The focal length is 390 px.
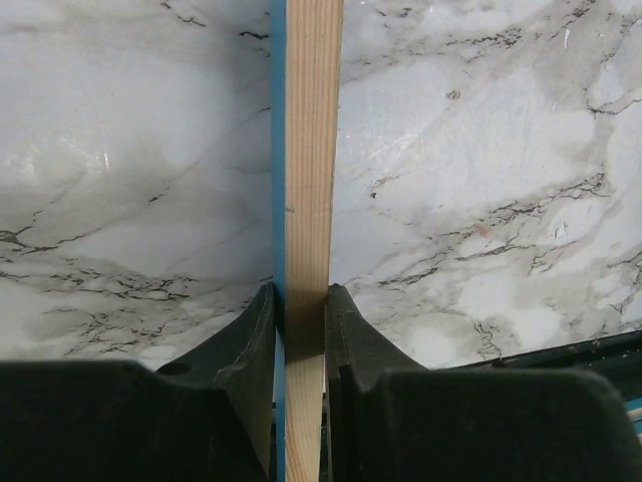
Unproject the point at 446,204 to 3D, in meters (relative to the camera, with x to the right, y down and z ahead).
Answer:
(0.054, -0.018, 0.171)

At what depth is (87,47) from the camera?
10.7 cm

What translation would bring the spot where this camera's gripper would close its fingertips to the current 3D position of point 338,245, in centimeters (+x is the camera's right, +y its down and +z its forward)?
(1.3, -1.9, 1.5)

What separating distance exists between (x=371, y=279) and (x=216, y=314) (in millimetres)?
69

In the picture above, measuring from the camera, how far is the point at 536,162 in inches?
6.91

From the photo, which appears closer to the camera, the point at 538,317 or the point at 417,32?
the point at 417,32

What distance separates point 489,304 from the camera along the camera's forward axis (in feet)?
0.700

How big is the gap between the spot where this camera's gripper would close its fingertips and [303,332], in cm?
2.0

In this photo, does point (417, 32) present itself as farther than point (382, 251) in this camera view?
No

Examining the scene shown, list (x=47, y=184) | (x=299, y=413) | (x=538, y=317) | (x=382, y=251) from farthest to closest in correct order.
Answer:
(x=538, y=317) > (x=382, y=251) > (x=299, y=413) > (x=47, y=184)

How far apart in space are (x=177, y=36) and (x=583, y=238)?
0.708ft

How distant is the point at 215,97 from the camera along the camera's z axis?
0.403 ft

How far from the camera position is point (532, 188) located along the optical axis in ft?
0.598

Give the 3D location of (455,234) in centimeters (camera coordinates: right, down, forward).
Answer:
(6.1, -0.5, 18.1)

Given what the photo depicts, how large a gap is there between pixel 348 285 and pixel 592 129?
0.131m

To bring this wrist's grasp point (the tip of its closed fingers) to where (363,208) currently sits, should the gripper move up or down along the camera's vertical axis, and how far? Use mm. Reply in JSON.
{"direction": "up", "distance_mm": 34}

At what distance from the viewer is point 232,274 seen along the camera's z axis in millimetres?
155

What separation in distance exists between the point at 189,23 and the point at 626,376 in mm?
382

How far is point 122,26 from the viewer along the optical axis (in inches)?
4.23

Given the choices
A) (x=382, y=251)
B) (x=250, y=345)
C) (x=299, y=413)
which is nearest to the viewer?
(x=250, y=345)

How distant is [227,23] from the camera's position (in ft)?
0.376

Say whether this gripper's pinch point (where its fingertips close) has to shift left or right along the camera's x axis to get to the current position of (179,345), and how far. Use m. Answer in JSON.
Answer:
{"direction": "left", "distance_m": 0.054}

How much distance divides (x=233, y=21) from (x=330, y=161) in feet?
0.170

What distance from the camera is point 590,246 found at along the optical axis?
0.216 m

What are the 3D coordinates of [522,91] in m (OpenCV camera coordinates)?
(0.080, -0.062, 0.156)

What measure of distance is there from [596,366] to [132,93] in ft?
1.116

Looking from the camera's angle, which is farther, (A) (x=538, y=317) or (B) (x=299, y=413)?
(A) (x=538, y=317)
